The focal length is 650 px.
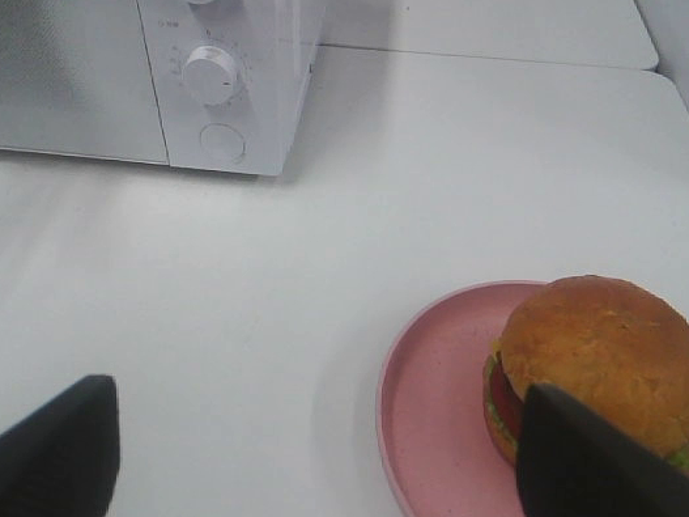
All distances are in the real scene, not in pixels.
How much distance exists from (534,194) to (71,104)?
0.368 metres

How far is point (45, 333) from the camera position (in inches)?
16.70

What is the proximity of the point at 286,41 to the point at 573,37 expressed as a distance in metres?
0.380

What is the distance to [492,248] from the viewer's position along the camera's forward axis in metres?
0.494

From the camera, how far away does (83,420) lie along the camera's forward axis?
0.098 m

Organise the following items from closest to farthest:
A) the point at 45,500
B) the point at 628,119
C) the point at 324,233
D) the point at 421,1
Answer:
the point at 45,500, the point at 324,233, the point at 628,119, the point at 421,1

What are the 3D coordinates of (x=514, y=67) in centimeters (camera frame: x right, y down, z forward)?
(17.2, -19.3, 67.0)

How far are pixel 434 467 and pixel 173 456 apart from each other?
147 mm

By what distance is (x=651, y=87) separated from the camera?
64.9cm

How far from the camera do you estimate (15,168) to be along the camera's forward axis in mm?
538

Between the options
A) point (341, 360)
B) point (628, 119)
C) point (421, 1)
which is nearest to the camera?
point (341, 360)

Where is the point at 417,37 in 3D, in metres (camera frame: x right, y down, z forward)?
(0.079, -0.238, 0.708)

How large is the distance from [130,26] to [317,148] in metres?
0.189

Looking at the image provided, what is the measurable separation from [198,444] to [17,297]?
0.574ft

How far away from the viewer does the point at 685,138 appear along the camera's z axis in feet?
1.949

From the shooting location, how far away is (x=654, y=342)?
0.322 m

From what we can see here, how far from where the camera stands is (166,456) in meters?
0.369

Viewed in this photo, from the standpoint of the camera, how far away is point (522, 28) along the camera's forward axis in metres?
0.725

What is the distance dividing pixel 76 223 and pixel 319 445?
26.1 cm

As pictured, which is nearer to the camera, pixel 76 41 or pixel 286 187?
pixel 76 41

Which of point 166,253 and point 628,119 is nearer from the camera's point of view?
point 166,253

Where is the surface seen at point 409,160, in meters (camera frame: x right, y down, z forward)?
(0.056, -0.084, 0.563)

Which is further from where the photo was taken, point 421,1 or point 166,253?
point 421,1
